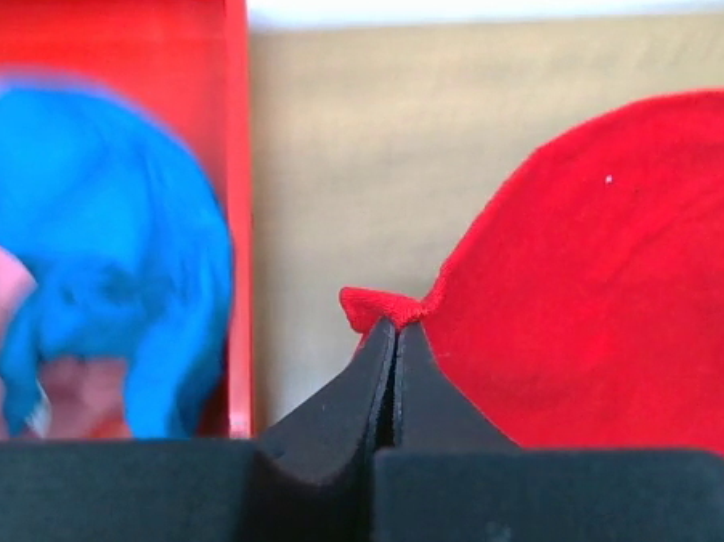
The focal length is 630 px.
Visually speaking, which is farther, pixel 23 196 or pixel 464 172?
pixel 464 172

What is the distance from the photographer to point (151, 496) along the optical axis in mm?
34

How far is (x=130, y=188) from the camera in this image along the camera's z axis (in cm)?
36.6

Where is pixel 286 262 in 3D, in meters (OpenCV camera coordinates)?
(-0.053, -0.007, 0.462)

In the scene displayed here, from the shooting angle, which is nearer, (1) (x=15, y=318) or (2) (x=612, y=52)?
(1) (x=15, y=318)

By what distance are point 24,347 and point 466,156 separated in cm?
32.4

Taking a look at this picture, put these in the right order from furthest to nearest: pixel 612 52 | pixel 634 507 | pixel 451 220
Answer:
pixel 612 52 → pixel 451 220 → pixel 634 507

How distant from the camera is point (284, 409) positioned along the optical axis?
430 mm

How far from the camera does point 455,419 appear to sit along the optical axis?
0.086 metres

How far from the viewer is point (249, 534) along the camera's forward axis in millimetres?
38

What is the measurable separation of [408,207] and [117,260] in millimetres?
213

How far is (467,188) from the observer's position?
483 millimetres

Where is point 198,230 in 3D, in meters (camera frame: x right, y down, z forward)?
(-0.094, -0.024, 0.376)

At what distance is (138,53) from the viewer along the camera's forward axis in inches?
20.11

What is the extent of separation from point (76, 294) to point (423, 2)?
0.371 m

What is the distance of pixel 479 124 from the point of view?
1.643ft

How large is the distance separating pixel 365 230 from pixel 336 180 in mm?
46

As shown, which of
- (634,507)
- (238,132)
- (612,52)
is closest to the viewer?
(634,507)

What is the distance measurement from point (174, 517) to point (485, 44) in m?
0.547

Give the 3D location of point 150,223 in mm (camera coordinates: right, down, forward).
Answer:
(-118, -27, 366)

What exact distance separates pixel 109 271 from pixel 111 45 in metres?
0.251

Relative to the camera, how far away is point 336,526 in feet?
0.166

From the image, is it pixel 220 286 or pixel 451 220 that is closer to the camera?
pixel 220 286
